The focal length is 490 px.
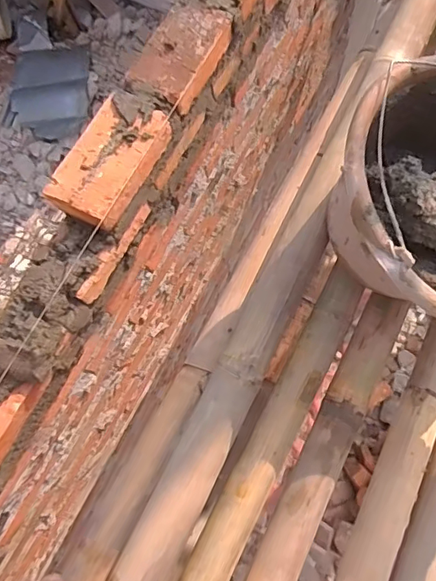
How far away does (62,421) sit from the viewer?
72.5cm

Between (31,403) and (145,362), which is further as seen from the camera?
(145,362)

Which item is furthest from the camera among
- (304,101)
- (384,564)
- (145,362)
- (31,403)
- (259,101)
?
(304,101)

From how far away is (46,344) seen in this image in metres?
0.574

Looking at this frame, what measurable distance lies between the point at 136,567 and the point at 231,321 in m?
0.295

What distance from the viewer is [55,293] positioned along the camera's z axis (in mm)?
576

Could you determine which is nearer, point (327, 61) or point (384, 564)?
point (384, 564)

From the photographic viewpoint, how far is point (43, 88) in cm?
257.6

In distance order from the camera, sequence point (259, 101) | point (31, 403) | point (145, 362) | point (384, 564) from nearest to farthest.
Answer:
point (384, 564) < point (31, 403) < point (259, 101) < point (145, 362)

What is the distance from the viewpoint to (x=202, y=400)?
1.977 feet

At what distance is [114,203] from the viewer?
1.884 feet

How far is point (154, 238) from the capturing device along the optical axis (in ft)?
2.371

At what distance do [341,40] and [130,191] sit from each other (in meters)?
0.916

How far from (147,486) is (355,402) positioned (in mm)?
268

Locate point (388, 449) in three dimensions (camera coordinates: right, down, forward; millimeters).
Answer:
(206, 190, 584)

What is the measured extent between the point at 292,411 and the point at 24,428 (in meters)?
0.324

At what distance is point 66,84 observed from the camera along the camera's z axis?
264.6cm

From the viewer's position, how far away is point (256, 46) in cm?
73.7

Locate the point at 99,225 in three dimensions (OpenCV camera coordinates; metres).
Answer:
(-0.135, -0.076, 0.566)

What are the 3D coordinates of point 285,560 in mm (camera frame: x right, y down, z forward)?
(77, 301, 562)

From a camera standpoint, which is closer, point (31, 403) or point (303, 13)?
point (31, 403)

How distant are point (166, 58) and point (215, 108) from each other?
4.58 inches

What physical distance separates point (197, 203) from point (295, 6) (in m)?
0.389
